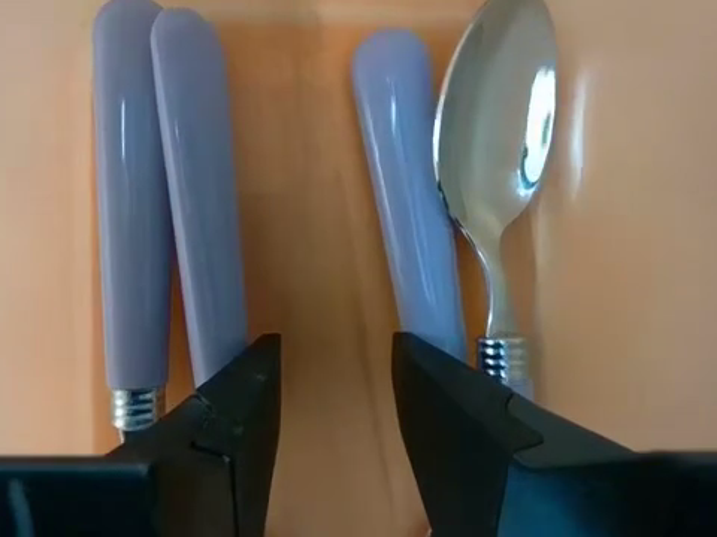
tool-frame move to the pale lavender handle at pixel (390,61) ... 0.9 cm to the right / 6.2 cm up / 1.2 cm forward
